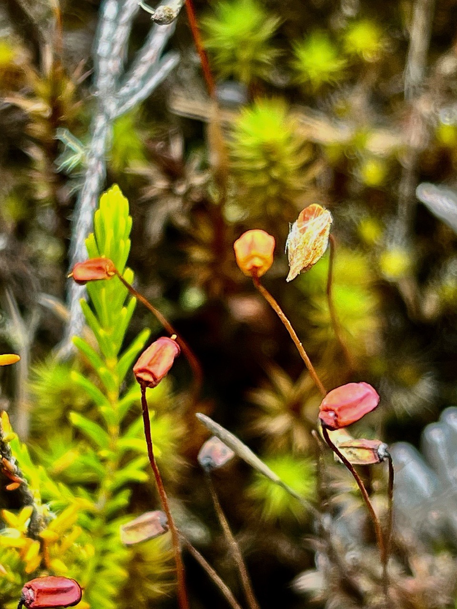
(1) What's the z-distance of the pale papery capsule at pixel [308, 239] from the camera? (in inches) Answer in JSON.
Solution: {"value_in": 2.4}
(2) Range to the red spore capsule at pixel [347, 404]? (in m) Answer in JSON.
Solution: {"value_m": 0.057}
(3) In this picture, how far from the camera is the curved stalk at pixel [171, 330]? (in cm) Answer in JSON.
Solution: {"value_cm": 6.6}
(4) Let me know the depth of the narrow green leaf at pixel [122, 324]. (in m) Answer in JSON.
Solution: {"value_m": 0.063}
